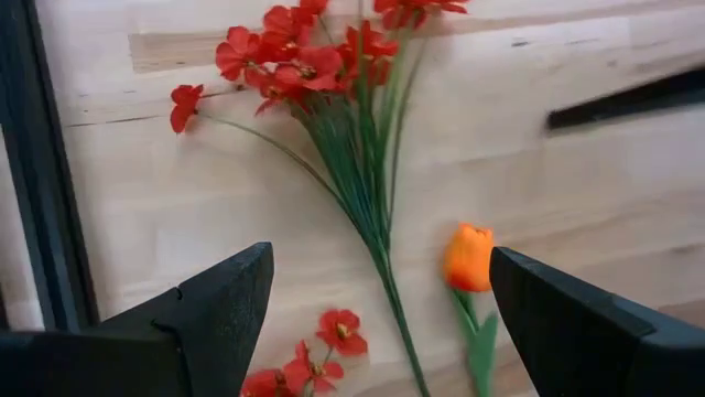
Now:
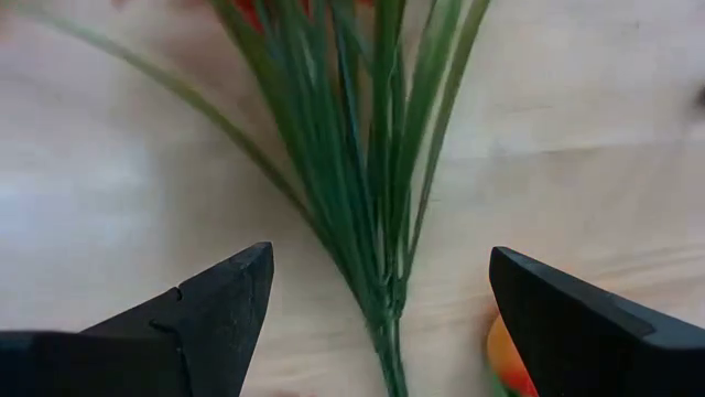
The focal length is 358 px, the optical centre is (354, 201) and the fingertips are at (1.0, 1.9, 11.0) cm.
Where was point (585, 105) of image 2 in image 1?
[477, 135]
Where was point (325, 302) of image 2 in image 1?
[347, 248]
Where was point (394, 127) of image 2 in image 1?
[372, 153]
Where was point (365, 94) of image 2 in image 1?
[358, 140]
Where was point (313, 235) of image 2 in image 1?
[341, 210]
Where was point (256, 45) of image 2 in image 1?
[311, 124]
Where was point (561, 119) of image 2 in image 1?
[465, 144]
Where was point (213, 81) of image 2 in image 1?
[292, 140]
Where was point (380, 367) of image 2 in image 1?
[383, 287]
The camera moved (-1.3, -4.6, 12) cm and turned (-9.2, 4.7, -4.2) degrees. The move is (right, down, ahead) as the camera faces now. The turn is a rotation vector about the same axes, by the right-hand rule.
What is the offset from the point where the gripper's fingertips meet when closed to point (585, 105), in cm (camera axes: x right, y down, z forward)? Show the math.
Match in image 1: (477, 135)
Lens distortion: small
Without the rotation = (477, 135) rotated by (9.2, -4.7, 4.2) degrees = (456, 84)
Disparity in x = 456 - 585 = -129 px
Pixels from centre = 456 - 354 = 102 px
Depth = (focal length * move right - pixels from centre * move ahead) / disparity = (358 * (-1.3) - 102 * 12) / (-129) = (-465.4 - 1224) / (-129) = -1689.4 / (-129) = 13.1 cm
Right of the camera = (x - centre x) * depth / focal length = (585 - 354) * 13.1 / 358 = 8.5 cm
Down from the camera = (y - centre y) * depth / focal length = (105 - 201) * 13.1 / 358 = -3.5 cm
From the fingertips = (right, down, depth) - fingertips = (8.5, -3.5, 13.1) - (1.0, 1.9, 11.0) = (7.5, -5.4, 2.1) cm
Between the fingers? no
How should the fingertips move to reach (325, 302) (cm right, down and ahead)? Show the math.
Match in image 1: (347, 248)
Lens distortion: small
Without the rotation = (347, 248) rotated by (9.2, -4.7, 4.2) degrees = (316, 189)
Disparity in y = 189 - 302 = -113 px
Pixels from centre = 189 - 201 = -12 px
Depth = (focal length * move down - pixels from centre * move ahead) / disparity = (358 * (-4.6) - (-12) * 12) / (-113) = (-1646.8 - (-144)) / (-113) = -1502.8 / (-113) = 13.3 cm
Right of the camera = (x - centre x) * depth / focal length = (325 - 354) * 13.3 / 358 = -1.1 cm
Down from the camera = (y - centre y) * depth / focal length = (302 - 201) * 13.3 / 358 = 3.8 cm
From the fingertips = (right, down, depth) - fingertips = (-1.1, 3.8, 13.3) - (1.0, 1.9, 11.0) = (-2.1, 1.9, 2.3) cm
Between the fingers? no
